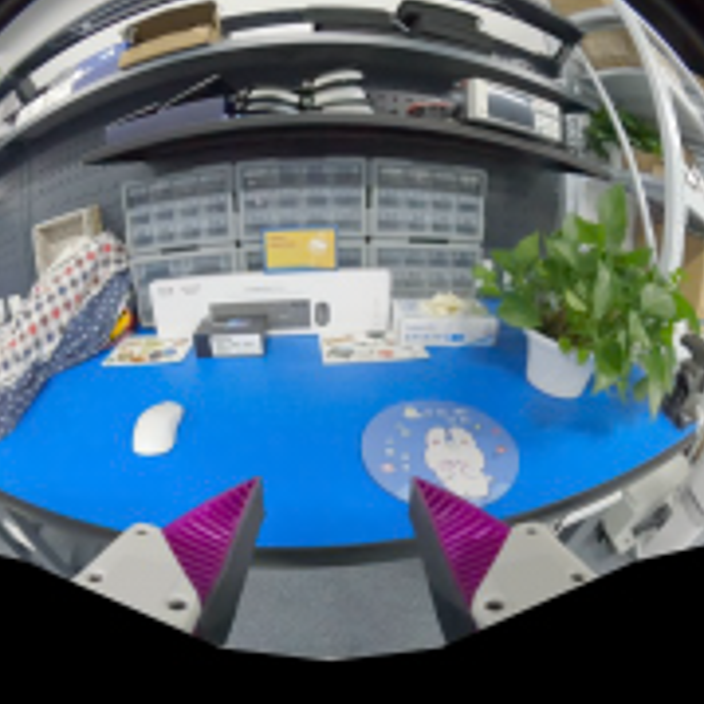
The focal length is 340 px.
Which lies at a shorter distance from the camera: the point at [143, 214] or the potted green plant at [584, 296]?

Should be the potted green plant at [584, 296].

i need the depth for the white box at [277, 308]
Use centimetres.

About 71 cm.

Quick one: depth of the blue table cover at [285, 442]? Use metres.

About 0.44 m from the camera.

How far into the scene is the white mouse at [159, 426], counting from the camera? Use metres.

Around 0.41 m.

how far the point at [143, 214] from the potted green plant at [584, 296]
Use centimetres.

approx 89 cm

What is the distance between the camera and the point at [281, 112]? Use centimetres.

About 56 cm.

